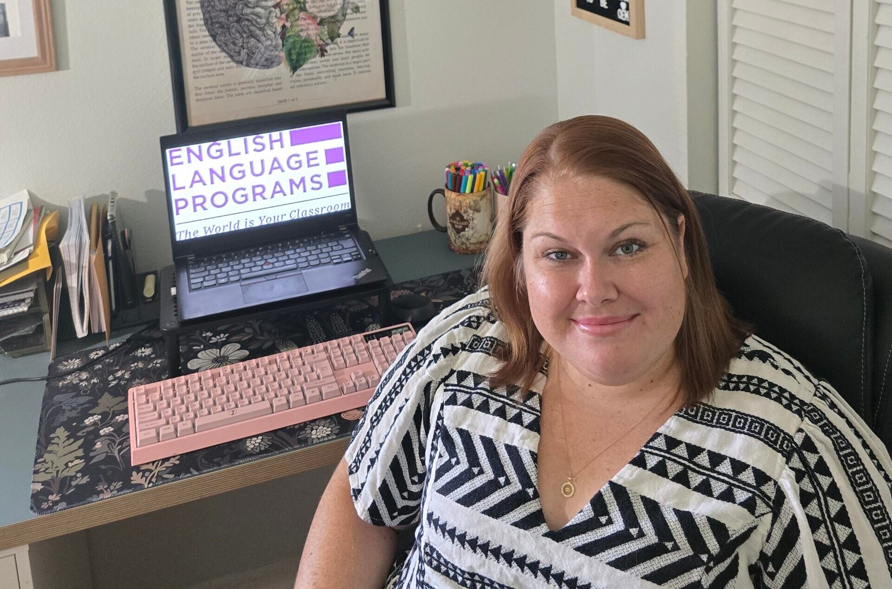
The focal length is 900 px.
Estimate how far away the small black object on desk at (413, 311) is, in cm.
182.1
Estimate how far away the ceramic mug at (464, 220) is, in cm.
206.4
